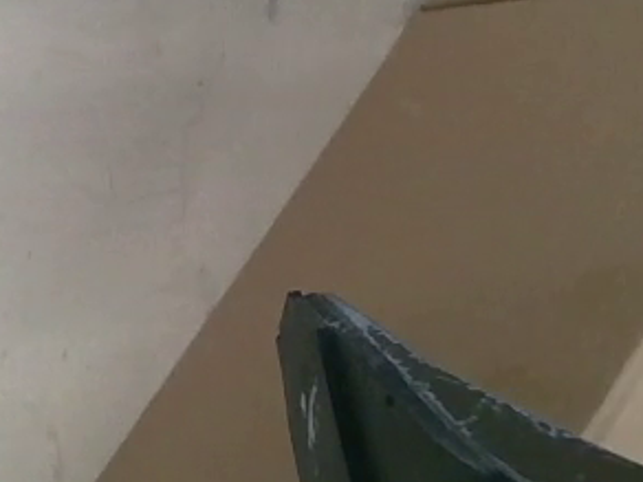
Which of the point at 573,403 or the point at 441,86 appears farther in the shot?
the point at 441,86

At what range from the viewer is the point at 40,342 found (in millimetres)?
333

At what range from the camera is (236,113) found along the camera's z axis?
35.0 centimetres

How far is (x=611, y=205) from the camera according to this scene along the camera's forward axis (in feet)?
0.750

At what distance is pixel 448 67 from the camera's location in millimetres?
328

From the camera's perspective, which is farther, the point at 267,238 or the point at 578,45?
the point at 267,238

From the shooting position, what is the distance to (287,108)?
35.8cm

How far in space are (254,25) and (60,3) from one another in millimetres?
73

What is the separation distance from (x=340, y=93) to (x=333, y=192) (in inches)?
1.85

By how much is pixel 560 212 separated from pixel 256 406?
110 mm

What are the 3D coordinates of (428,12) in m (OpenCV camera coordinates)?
(0.039, -0.087, 0.366)

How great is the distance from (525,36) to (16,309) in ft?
0.629

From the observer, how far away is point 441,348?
9.65 inches

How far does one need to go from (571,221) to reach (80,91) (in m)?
0.174

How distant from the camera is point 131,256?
1.122ft

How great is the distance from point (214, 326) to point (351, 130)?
8.8cm

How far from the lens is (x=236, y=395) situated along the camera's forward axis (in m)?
0.309

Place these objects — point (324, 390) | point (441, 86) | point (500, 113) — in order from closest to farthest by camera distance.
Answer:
point (324, 390), point (500, 113), point (441, 86)

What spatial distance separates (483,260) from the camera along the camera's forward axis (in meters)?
0.253

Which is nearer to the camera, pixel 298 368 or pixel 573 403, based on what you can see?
pixel 298 368

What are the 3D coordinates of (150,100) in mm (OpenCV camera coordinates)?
(-62, -51, 336)

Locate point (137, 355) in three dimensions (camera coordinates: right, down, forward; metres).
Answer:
(-0.068, 0.042, 0.349)

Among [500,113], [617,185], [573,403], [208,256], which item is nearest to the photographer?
[573,403]
